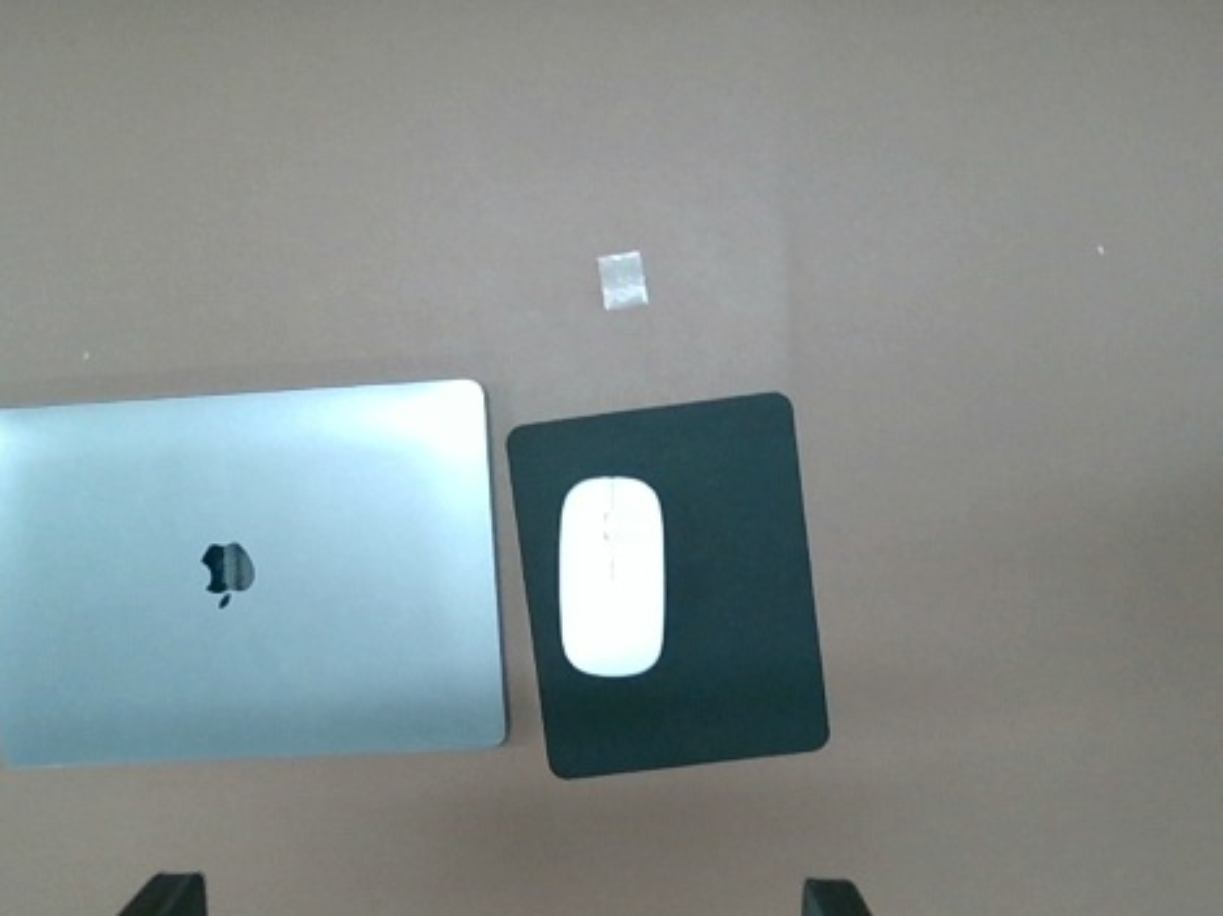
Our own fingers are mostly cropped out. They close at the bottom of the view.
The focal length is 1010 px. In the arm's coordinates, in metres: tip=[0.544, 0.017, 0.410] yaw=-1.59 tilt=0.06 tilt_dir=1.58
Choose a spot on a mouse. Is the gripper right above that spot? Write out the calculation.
Mouse: pixel (610, 550)
Where the gripper would land: (596, 567)
Error right in the image ≈ 0.008 m
Error up in the image ≈ 0.009 m
Image right, in the arm's axes = (cos(yaw), sin(yaw)) = (cos(-1.59), sin(-1.59)) = (-0.019, -1.000)
Image up, in the arm's axes = (-sin(yaw), cos(yaw)) = (1.000, -0.019)
Move = error right × image right + error up × image up = 0.008 × (-0.019, -1.000) + 0.009 × (1.000, -0.019) = (0.009, -0.008) m
Target = tip + move = (0.544, 0.017) + (0.009, -0.008) = (0.553, 0.009) m
Length of the move = √(0.009² + (-0.008)²) = 0.012 m
Lined up (within 0.02 m)? 0.012 < 0.02, so yes
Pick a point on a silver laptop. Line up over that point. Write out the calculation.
Silver laptop: pixel (245, 573)
Where the gripper would land: (596, 567)
Error right in the image ≈ -0.200 m
Error up in the image ≈ -0.001 m
Image right, in the arm's axes = (cos(yaw), sin(yaw)) = (cos(-1.59), sin(-1.59)) = (-0.019, -1.000)
Image up, in the arm's axes = (-sin(yaw), cos(yaw)) = (1.000, -0.019)
Move = error right × image right + error up × image up = -0.200 × (-0.019, -1.000) + (-0.001) × (1.000, -0.019) = (0.003, 0.200) m
Target = tip + move = (0.544, 0.017) + (0.003, 0.200) = (0.547, 0.217) m
Length of the move = √(0.003² + 0.200²) = 0.200 m
Lined up before the move (within 0.02 m)? 0.200 ≥ 0.02, so no
